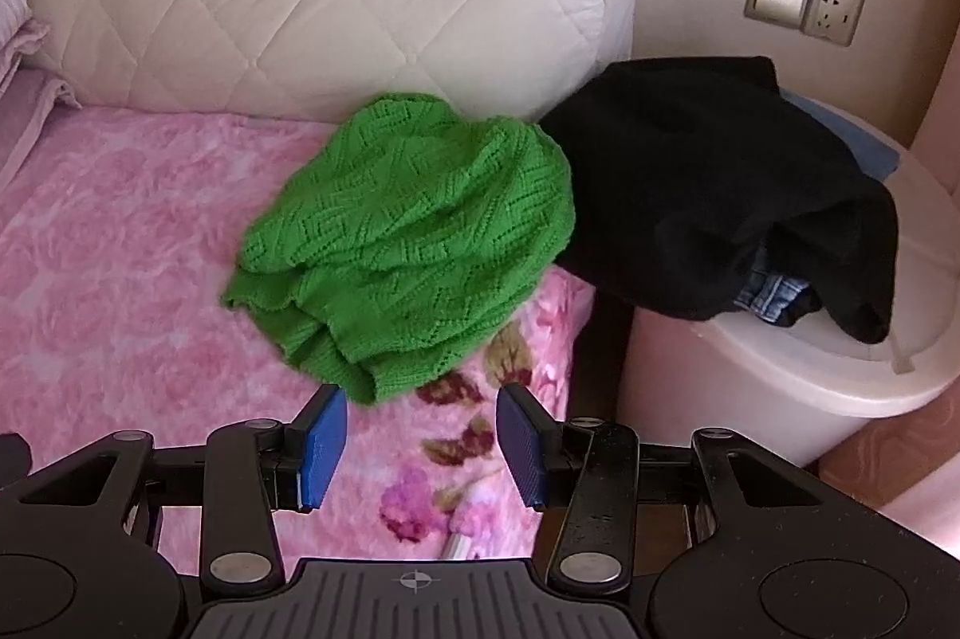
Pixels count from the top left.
**Question:** What's the actual width across the green sweater near 409,235? In cm, please. Number only.
**Answer:** 34

**Question:** How far is it from the green sweater near 409,235 over to the headboard near 336,13? In cm, please. Number only.
**Answer:** 32

**Question:** Where along the depth axis is the headboard near 336,13, counting from the camera? In cm, please. Number only.
**Answer:** 69

**Question:** From the camera, how far is the green sweater near 409,235? In cm, please. Number only.
**Answer:** 59

